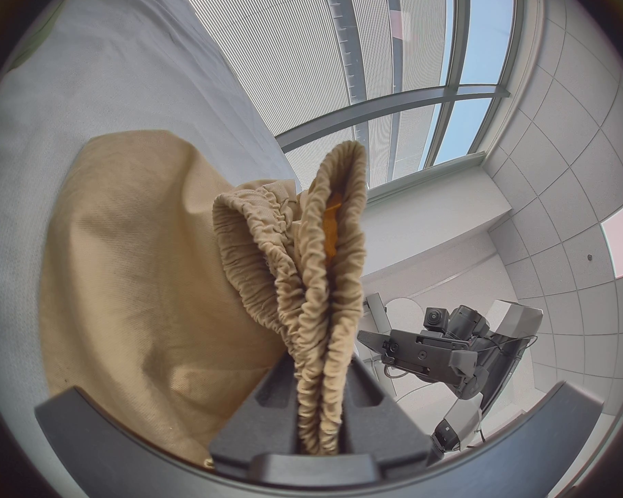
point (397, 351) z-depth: 18.8 cm
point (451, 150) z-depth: 171.5 cm
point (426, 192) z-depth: 190.4 cm
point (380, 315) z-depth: 207.0 cm
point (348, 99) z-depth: 107.0 cm
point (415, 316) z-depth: 228.5 cm
